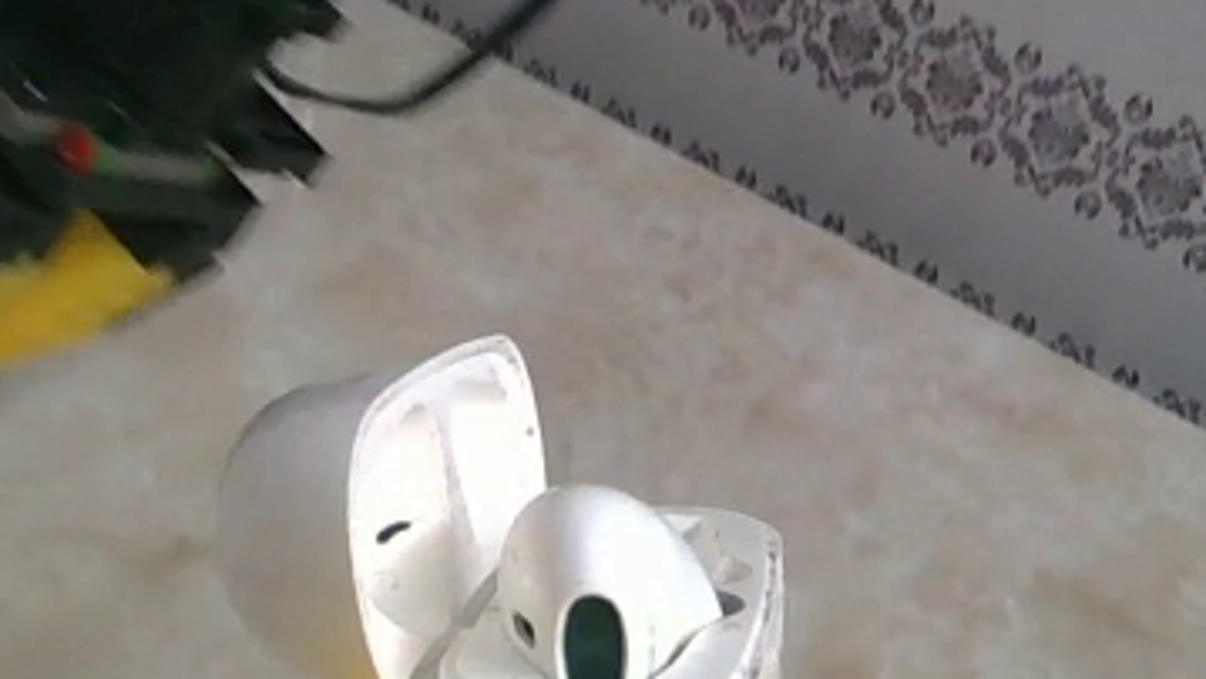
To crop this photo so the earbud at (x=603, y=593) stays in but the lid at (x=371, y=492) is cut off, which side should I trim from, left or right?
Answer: Left
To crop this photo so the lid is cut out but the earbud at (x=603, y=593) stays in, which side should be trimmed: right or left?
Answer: Left
